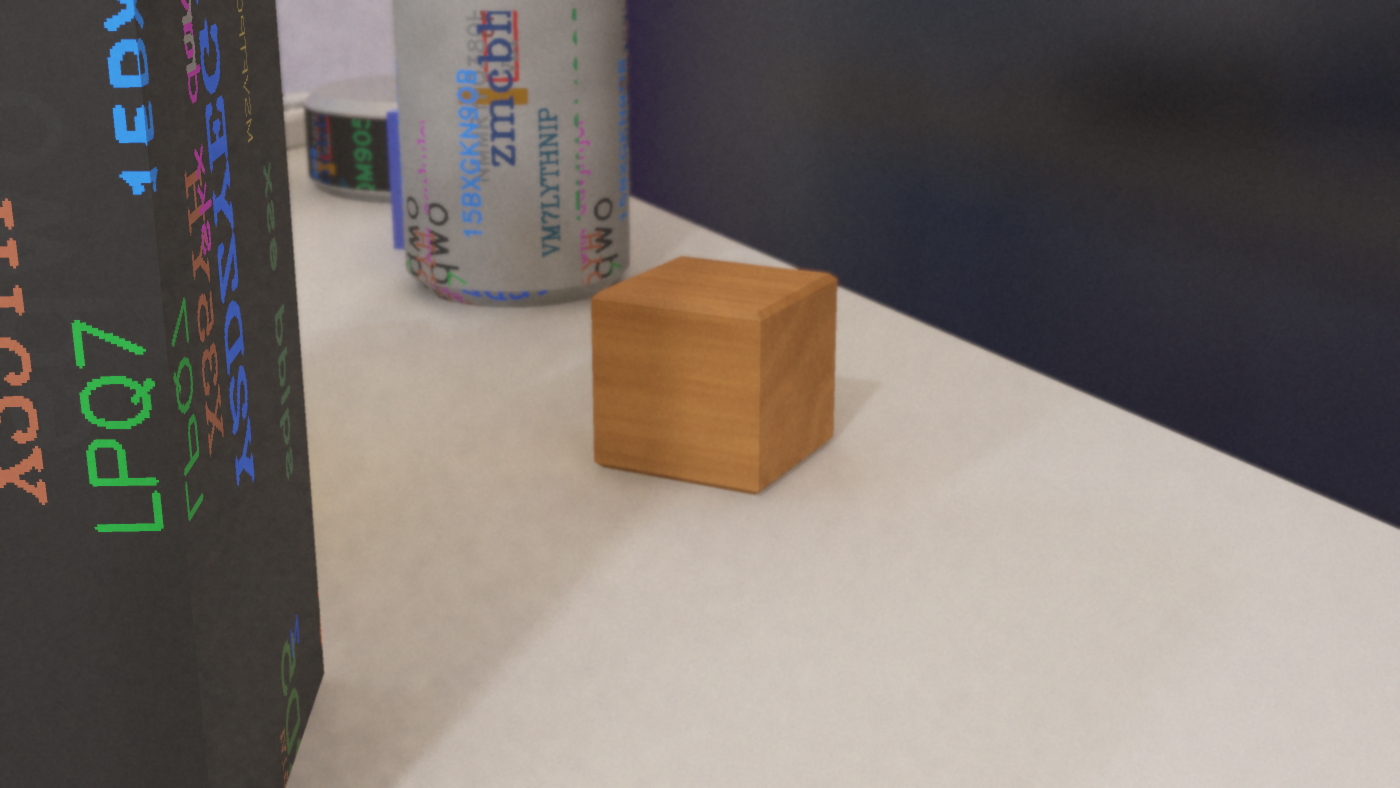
Q1. Width of the cube at <713, 371> please. Tell me briefly.
A1. Approximately 0.051 m.

Q2. Please report the distance between the lens and the cube at <713, 371>. Tell me briefly.
A2. Somewhere near 0.333 m.

